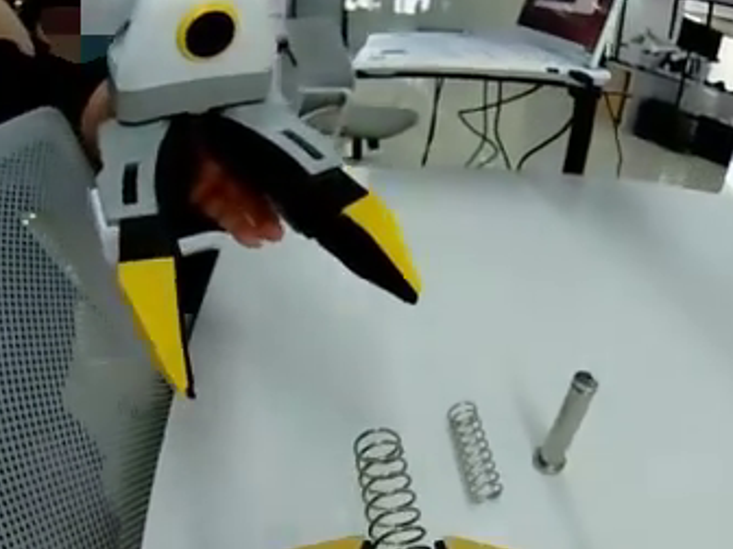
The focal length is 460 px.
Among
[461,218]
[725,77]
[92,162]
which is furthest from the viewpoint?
[725,77]

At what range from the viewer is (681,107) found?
13.072 ft

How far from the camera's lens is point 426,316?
11.94 inches

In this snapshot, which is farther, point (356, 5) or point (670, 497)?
point (356, 5)

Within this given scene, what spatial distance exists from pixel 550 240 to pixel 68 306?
0.384 m

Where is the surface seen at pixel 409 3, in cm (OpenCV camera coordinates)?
(42.8, -307.3, 454.9)

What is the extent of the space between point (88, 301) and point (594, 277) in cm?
36.7

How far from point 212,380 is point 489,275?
217mm

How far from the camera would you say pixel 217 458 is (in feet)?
0.676

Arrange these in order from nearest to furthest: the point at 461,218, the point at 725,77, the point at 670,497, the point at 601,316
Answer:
the point at 670,497 → the point at 601,316 → the point at 461,218 → the point at 725,77

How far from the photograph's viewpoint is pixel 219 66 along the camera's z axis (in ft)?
0.607

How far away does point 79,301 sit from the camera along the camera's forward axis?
0.714 ft

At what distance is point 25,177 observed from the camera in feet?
0.626

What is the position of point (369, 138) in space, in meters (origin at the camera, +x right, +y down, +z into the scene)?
(0.011, -0.651, 2.139)

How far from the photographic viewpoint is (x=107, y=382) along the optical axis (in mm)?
221

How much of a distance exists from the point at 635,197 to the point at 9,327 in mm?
641

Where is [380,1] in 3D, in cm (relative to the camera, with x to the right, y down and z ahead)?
(11.8, -309.7, 455.6)

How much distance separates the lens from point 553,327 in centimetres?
29.5

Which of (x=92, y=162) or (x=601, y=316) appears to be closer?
(x=92, y=162)

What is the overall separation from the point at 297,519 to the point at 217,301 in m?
0.179

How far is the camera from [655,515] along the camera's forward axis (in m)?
0.171

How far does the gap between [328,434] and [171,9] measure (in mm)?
211

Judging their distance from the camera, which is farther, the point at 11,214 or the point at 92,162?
the point at 92,162
